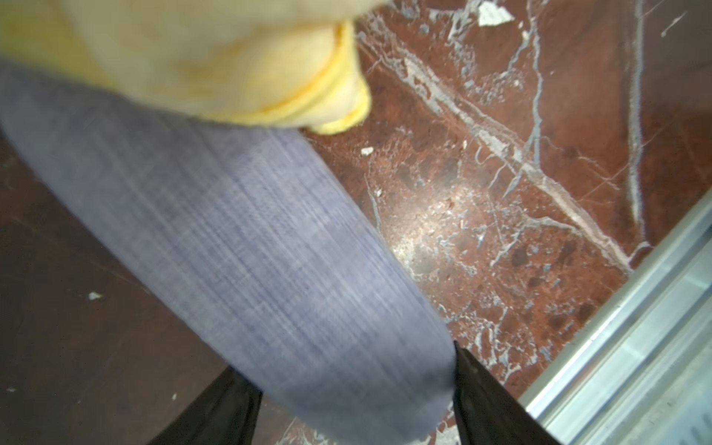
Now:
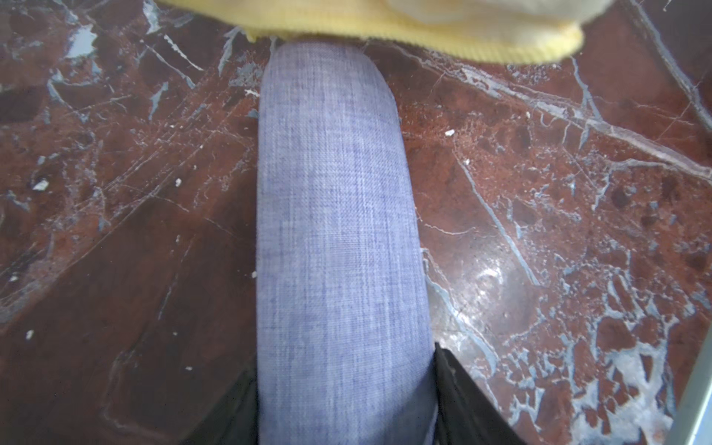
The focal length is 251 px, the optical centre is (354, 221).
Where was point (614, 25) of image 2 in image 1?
[602, 41]
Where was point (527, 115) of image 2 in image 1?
[464, 144]
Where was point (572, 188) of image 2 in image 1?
[479, 240]
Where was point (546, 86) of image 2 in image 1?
[497, 111]
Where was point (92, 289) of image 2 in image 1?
out of view
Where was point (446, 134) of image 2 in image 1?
[362, 151]
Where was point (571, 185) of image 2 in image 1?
[480, 236]
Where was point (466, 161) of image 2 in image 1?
[377, 192]
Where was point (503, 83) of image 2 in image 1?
[449, 95]
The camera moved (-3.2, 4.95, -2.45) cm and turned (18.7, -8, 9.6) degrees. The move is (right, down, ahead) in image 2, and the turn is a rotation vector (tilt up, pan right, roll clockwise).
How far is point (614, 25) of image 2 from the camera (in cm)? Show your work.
Match in image 1: (602, 41)
Lens distortion: small, but non-square pixels can throw off triangulation
Depth ≈ 15.0 cm
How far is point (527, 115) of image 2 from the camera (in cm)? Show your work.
Match in image 1: (464, 144)
Lens distortion: small
Without the rotation = (464, 144) rotated by (-18.7, 8, -9.6) degrees = (493, 205)
Shift in y = 205 − 115 = 90 px
Pixels from centre = 205 − 221 = -16 px
Depth = (focal length × move down − pixels from centre × move ahead) ÷ shift = (251 × 4.95 − (-16) × (-2.45)) ÷ 90 = (1242.45 − 39.2) ÷ 90 = 1203.25 ÷ 90 = 13.4 cm
